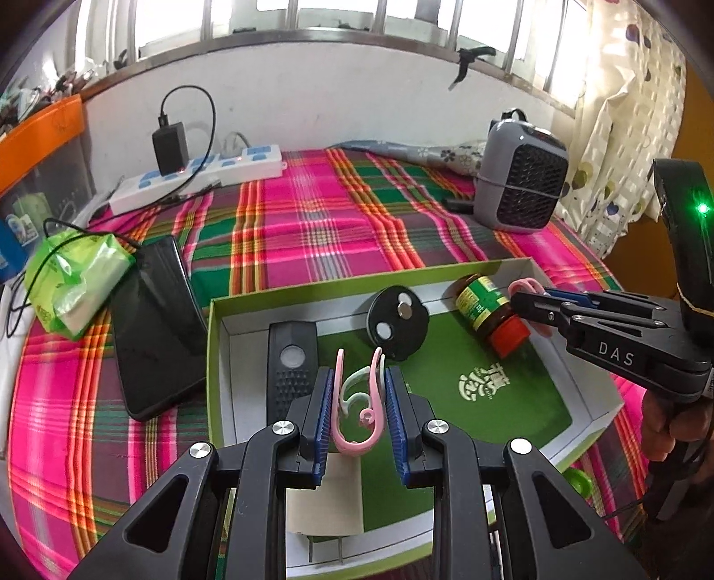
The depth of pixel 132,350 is 14 cm.
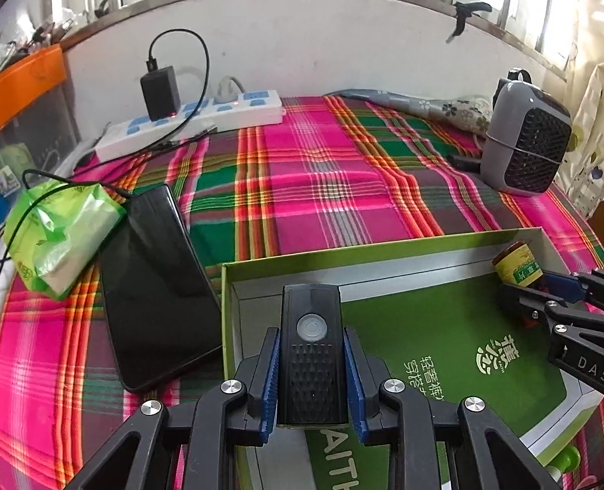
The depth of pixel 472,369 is 12 cm.
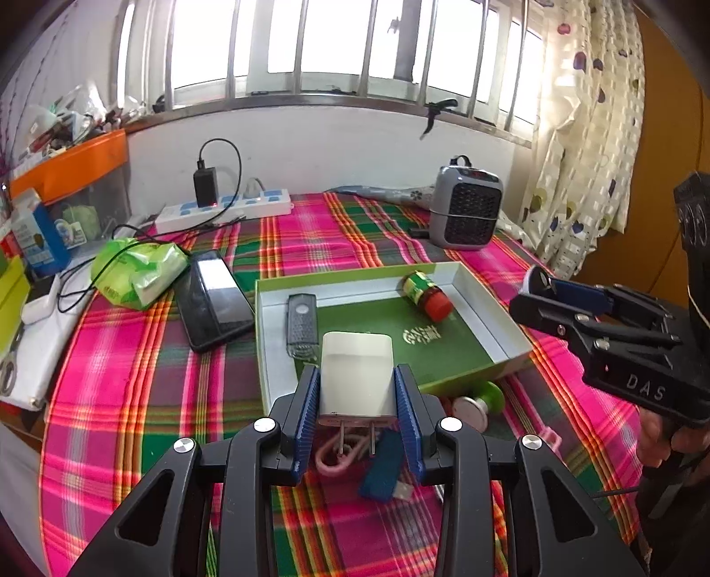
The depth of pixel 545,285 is 15 cm.
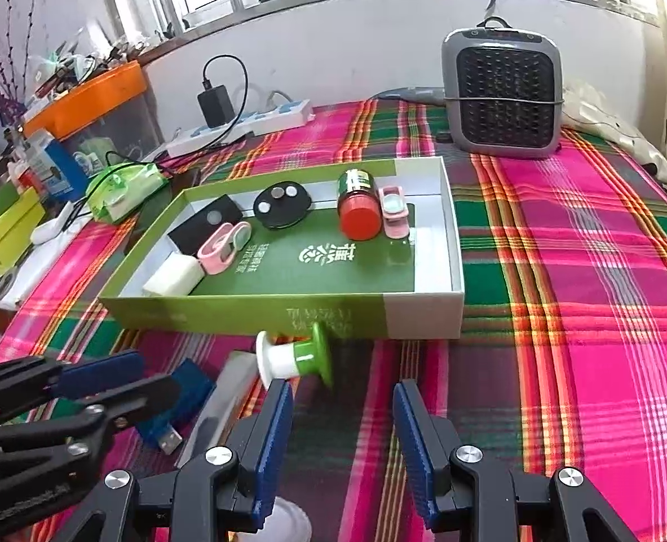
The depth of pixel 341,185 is 25 cm.
